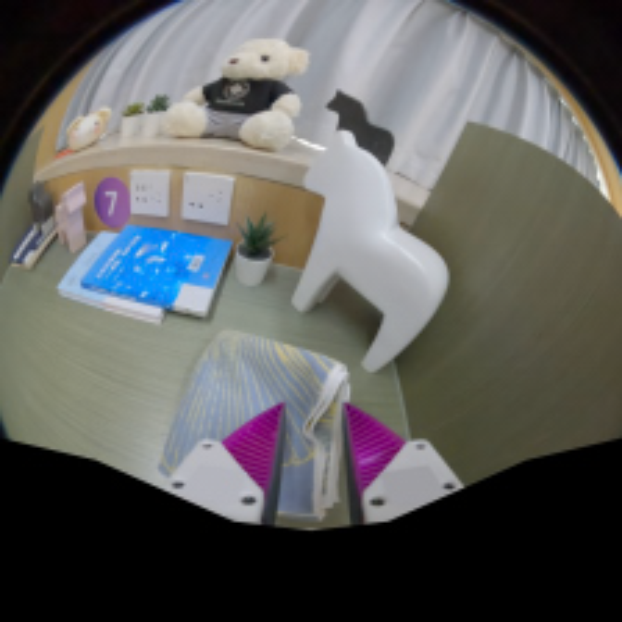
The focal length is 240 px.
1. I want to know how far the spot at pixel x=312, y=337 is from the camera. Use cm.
Looks like 36.2cm.
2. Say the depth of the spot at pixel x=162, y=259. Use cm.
Somewhere near 32.8cm.
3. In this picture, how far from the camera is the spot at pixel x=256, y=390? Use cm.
25.9cm.
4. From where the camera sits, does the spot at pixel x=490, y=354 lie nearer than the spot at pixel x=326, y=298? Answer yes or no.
yes
